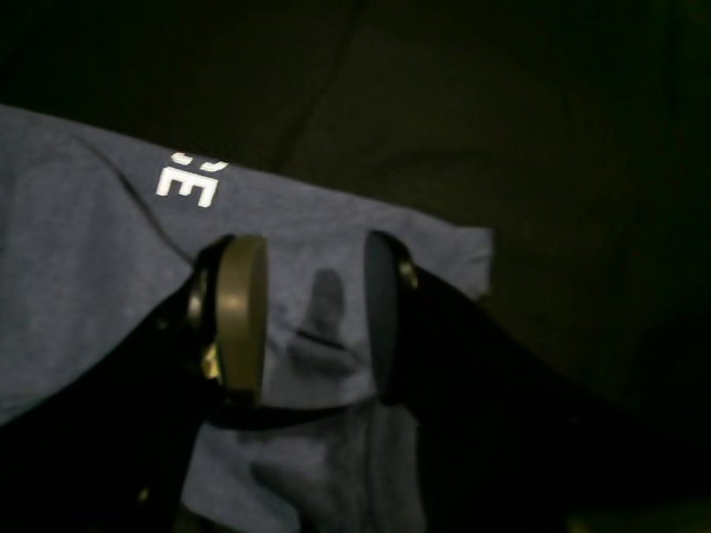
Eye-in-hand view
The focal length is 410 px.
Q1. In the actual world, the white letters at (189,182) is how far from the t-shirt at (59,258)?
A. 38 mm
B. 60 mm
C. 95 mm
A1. C. 95 mm

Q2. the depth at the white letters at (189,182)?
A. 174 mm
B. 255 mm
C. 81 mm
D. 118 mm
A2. B. 255 mm

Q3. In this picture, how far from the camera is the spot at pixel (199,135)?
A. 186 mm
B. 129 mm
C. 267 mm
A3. C. 267 mm

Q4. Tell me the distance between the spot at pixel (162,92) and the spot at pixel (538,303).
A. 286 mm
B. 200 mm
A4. A. 286 mm

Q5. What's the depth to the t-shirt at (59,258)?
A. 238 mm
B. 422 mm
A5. A. 238 mm

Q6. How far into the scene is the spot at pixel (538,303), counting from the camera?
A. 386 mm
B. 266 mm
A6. B. 266 mm

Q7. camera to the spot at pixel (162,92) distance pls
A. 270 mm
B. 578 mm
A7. A. 270 mm

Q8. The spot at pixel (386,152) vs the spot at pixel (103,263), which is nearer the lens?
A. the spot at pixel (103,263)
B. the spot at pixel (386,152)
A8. A. the spot at pixel (103,263)

